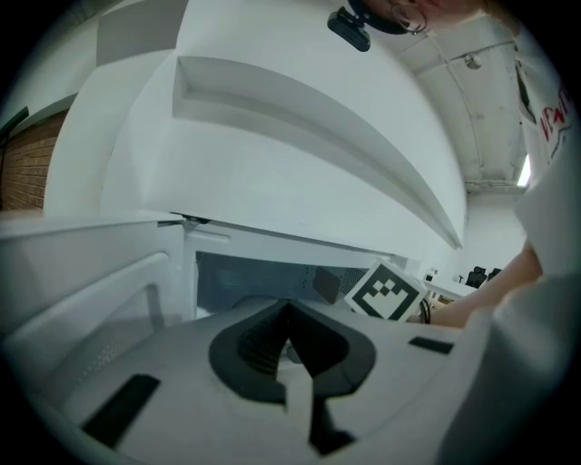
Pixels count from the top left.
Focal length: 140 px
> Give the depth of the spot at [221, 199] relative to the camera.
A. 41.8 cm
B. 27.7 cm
A
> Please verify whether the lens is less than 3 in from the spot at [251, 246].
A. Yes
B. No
B
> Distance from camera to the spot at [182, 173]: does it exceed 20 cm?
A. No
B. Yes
B
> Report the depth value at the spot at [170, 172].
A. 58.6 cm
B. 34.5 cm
B
